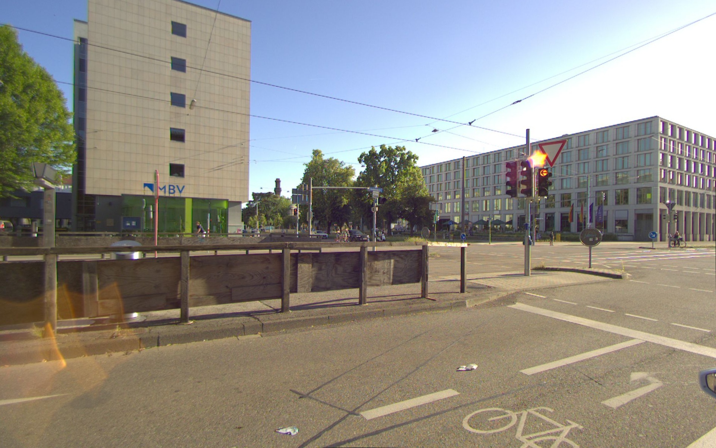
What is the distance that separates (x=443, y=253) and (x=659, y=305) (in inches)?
506

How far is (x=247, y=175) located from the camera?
39.1 m

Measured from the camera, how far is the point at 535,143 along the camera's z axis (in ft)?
35.9

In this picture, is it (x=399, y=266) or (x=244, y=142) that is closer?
(x=399, y=266)

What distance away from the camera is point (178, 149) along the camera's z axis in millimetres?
35780

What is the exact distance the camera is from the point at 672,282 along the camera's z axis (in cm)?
1021

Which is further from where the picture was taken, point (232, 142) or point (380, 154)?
point (380, 154)

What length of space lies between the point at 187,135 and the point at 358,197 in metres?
38.4

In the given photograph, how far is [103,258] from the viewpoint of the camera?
181 inches

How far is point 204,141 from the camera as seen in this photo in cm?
3697

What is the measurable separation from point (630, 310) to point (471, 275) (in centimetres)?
412

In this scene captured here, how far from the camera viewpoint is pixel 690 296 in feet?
27.4

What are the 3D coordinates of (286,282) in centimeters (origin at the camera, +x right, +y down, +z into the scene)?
(-116, 84, 575)

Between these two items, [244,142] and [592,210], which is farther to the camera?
[592,210]

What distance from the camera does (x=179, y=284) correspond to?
496 centimetres

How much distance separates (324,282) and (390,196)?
57.4m

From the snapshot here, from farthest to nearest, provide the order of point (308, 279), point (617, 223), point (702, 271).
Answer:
point (617, 223) → point (702, 271) → point (308, 279)

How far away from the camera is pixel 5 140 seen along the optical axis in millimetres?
23305

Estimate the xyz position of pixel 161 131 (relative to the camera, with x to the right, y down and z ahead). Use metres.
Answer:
(-19.01, -8.68, 35.05)

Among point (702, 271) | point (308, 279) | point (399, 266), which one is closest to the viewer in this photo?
point (308, 279)

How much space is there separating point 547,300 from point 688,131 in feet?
321

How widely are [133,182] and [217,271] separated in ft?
114

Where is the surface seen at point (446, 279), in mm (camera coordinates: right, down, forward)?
(2279, 1350, 9809)
